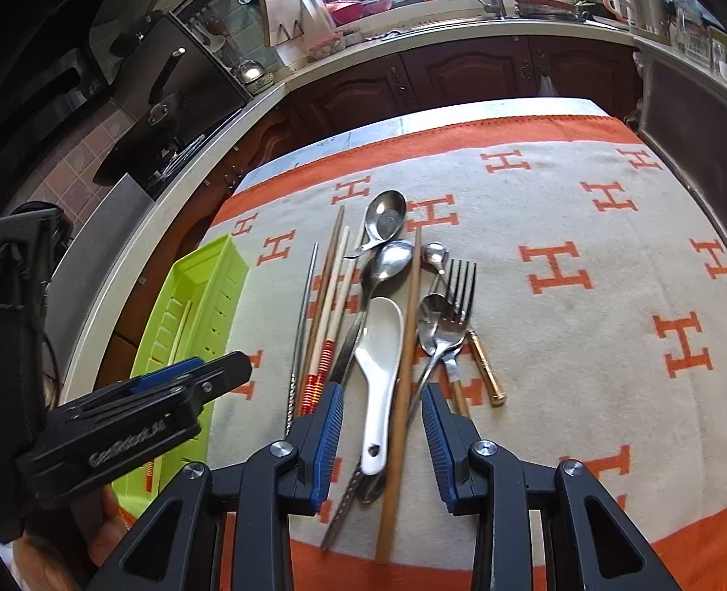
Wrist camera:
The point at (x=482, y=205) is at a depth of 24.5cm.
Out of the point at (x=514, y=237) and the point at (x=483, y=489), the one further from the camera is the point at (x=514, y=237).
Measured from the camera, the point at (x=301, y=533) is 14.5cm away.
